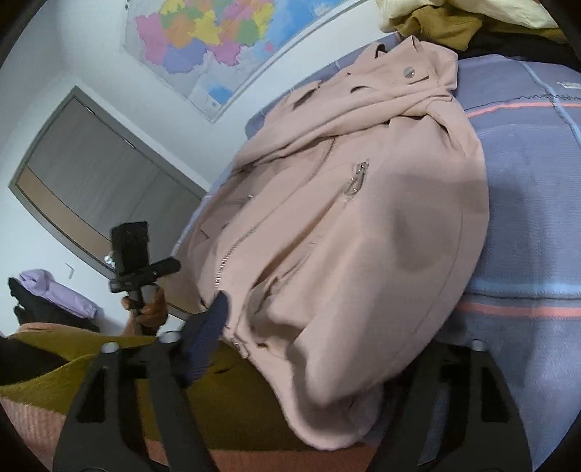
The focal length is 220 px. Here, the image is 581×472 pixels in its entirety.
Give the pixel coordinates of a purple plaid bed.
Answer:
[537, 181]

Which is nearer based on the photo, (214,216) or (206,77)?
(214,216)

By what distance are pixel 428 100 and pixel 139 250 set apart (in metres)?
0.378

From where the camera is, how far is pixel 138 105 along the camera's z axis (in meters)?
0.872

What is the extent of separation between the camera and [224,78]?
0.559 meters

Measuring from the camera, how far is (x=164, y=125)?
100.6 centimetres

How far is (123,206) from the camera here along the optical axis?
1202 mm

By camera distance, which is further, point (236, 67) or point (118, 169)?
point (118, 169)

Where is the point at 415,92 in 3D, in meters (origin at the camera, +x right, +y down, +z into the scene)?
(0.117, -0.138, 0.153)

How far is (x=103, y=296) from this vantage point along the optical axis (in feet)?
3.775

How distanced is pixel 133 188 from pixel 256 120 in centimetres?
112.1

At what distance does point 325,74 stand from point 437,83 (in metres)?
0.372

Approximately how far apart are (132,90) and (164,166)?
67.0 centimetres

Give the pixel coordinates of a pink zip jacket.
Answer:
(363, 236)

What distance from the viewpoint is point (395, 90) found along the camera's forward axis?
0.550 ft

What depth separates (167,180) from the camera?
1.391 meters

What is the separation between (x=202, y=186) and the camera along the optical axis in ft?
5.114

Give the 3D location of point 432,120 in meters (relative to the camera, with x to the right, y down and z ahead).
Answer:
(0.109, -0.092, 0.129)

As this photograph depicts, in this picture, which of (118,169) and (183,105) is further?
(118,169)
